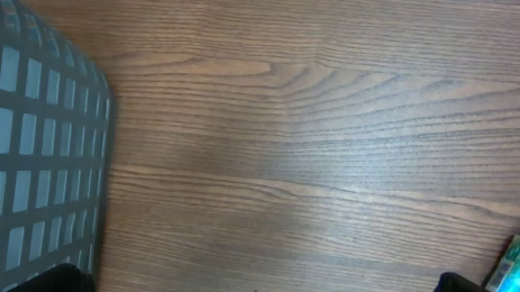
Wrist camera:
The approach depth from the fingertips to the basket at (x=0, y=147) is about 0.119 m.
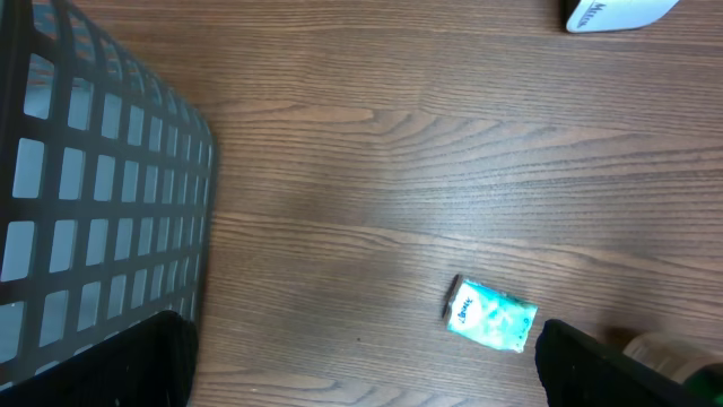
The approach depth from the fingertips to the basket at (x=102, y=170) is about 0.124 m.
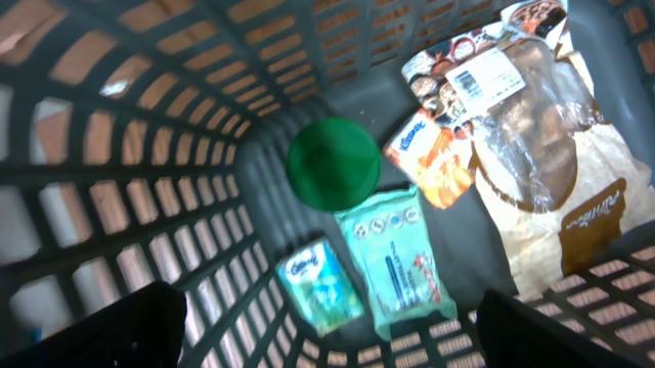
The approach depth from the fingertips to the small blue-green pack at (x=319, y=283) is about 0.151 m.
